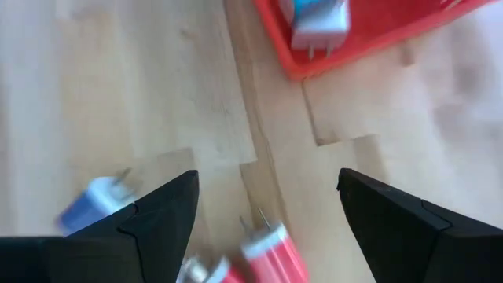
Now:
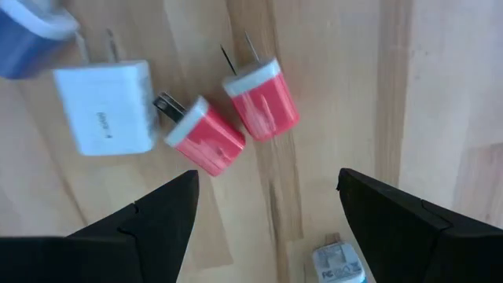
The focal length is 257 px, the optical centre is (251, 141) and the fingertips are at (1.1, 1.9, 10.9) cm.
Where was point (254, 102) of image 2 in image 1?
[268, 263]
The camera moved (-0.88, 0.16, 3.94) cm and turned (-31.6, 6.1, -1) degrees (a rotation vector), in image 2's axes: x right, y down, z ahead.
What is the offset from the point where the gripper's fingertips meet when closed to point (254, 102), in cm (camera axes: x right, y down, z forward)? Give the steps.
Same point in image 1: (268, 263)
Lens distortion: small
With the camera's turn undone = (268, 263) rotated by (31.6, -6.1, 1) degrees = (239, 113)
Disparity in x = 239 − 254 = -15 px
Pixels from centre = 239 − 251 = -12 px
Depth = (focal length × move right − pixels from centre × move ahead) ÷ disparity = (257 × (-0.88) − (-12) × 3.94) ÷ (-15) = (-226.16 − (-47.28)) ÷ (-15) = -178.88 ÷ (-15) = 11.9 cm
Right of the camera = (x − centre x) × depth ÷ focal length = (254 − 251) × 11.9 ÷ 257 = 0.1 cm
Down from the camera = (y − centre y) × depth ÷ focal length = (102 − 141) × 11.9 ÷ 257 = -1.8 cm
Offset = (right, down, depth) − fingertips = (0.1, -1.8, 11.9) − (1.1, 1.9, 10.9) = (-1.0, -3.7, 1.0) cm
Between the fingers? no
